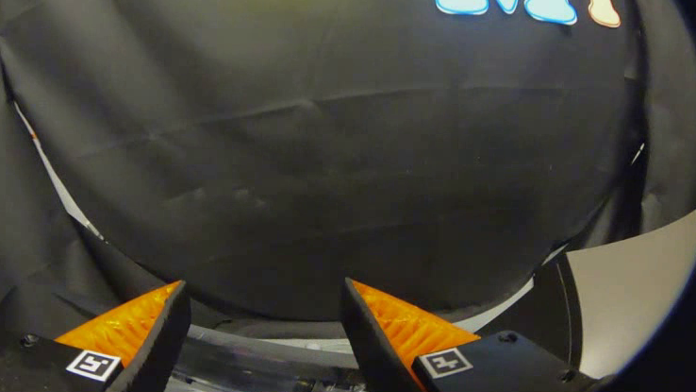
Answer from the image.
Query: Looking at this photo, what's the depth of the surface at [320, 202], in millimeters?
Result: Close to 753 millimeters.
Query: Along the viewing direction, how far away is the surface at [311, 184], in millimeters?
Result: 718 millimeters.
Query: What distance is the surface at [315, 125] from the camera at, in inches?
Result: Looks like 24.7 inches.
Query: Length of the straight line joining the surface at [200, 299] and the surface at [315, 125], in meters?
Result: I'd say 0.732 meters.
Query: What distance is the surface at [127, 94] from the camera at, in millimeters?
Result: I'd estimate 461 millimeters.
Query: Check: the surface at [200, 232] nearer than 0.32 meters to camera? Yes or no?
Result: no
